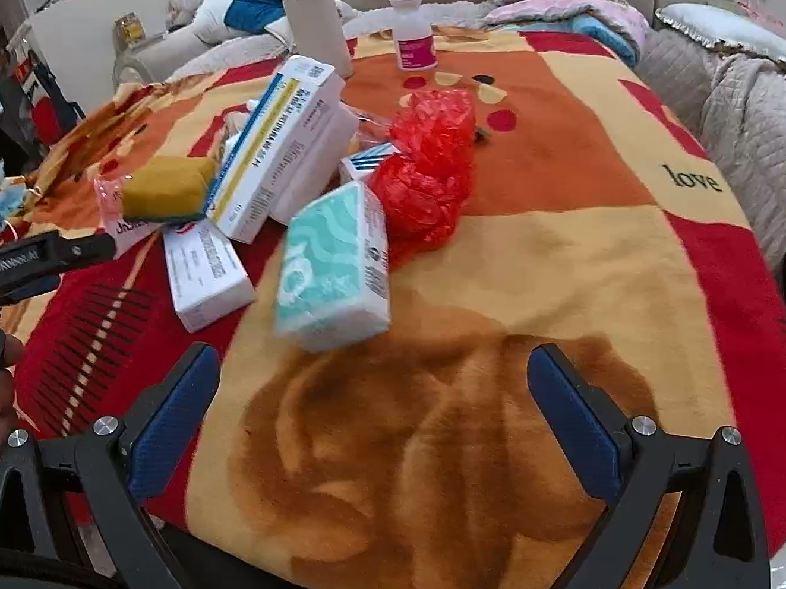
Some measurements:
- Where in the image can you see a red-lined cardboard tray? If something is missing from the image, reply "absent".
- absent
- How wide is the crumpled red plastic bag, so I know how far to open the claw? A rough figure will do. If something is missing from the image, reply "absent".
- The physical width of the crumpled red plastic bag comes out to 6 cm.
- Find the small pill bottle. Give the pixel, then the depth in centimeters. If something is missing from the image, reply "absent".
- (x=413, y=28), 38 cm
